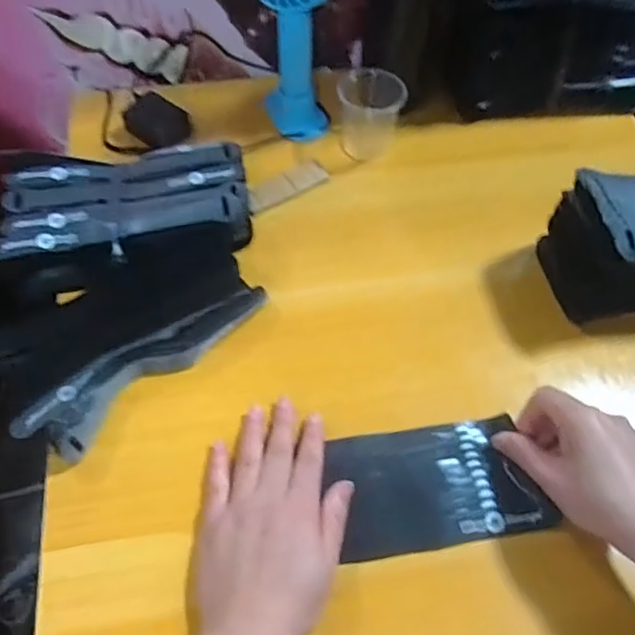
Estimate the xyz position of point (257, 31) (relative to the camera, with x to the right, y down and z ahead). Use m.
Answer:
(-0.072, -0.338, 0.682)

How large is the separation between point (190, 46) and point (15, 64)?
0.207m

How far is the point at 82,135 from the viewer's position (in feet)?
2.077

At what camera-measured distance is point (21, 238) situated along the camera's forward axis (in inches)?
18.86

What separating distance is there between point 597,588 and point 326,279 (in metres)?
0.310

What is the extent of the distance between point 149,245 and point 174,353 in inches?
3.98

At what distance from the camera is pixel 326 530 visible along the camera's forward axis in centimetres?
36.2

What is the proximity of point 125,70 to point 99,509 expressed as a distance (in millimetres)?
537

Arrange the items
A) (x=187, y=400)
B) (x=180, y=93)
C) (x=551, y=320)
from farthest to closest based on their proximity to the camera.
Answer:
(x=180, y=93)
(x=551, y=320)
(x=187, y=400)

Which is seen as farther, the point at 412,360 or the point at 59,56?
the point at 59,56

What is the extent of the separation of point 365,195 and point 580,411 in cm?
30.8

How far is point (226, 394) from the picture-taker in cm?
44.2

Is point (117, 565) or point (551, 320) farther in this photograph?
point (551, 320)

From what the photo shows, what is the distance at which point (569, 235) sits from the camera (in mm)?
476

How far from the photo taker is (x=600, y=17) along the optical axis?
0.601 metres

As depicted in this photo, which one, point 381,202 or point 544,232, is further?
point 381,202

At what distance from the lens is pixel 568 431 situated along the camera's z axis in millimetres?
364

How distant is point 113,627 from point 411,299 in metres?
0.330

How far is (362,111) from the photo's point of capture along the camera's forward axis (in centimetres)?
59.5

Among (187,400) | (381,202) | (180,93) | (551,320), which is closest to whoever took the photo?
(187,400)

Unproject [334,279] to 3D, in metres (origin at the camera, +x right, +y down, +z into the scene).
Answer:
(0.016, -0.035, 0.521)

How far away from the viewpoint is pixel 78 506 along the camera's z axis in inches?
15.01

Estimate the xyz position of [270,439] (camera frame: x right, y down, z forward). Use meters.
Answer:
(-0.033, 0.086, 0.405)
